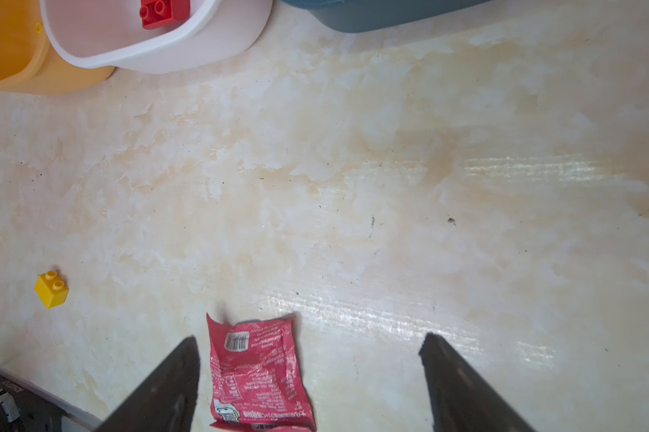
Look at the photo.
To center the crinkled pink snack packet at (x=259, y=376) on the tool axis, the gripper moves 0.03 meters left and 0.12 meters down.
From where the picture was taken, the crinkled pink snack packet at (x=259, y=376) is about 0.21 meters away.
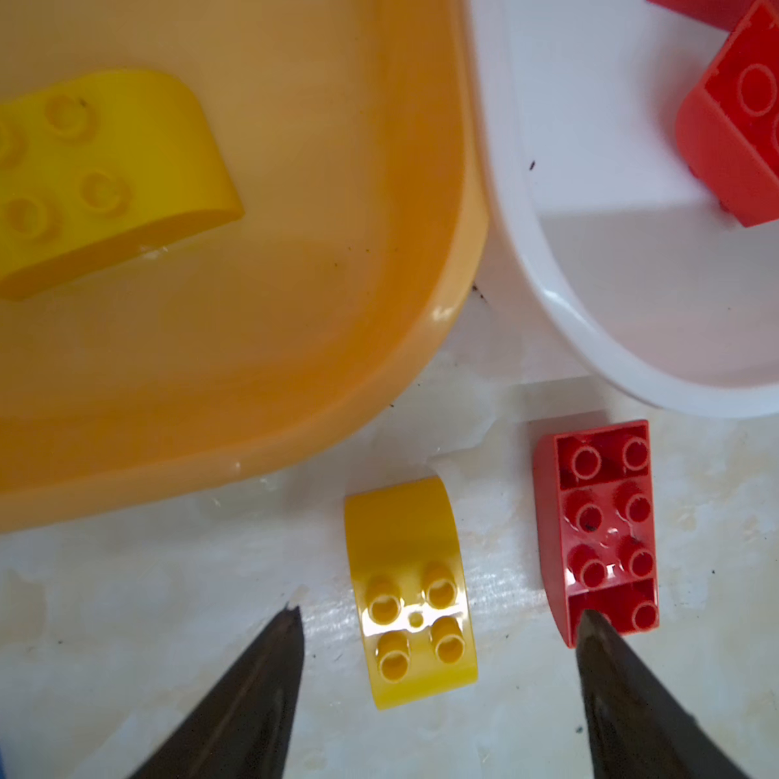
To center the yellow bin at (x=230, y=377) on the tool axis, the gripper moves 0.06 meters left and 0.03 meters up.
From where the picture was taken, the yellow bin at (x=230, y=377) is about 0.12 meters away.
